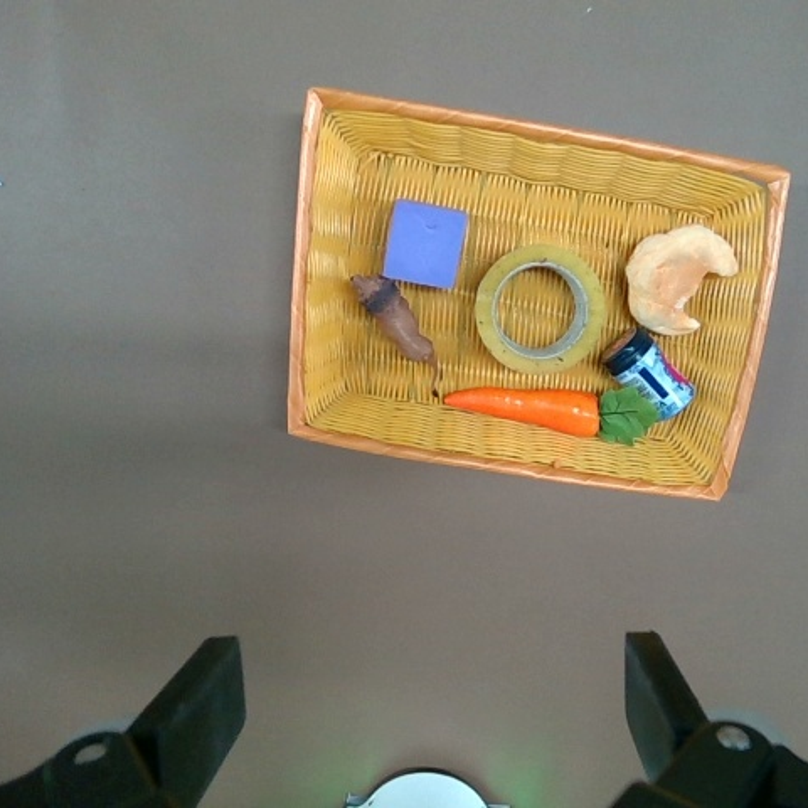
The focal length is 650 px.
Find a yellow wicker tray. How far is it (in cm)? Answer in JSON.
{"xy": [532, 184], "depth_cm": 57.7}
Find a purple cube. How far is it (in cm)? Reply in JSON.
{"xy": [425, 251], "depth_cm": 53.0}
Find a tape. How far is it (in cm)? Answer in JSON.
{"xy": [573, 345], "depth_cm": 56.6}
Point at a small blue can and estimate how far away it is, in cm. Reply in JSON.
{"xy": [637, 362], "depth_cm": 56.9}
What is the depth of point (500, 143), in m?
0.527
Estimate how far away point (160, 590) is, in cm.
65.8
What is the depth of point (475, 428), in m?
0.598
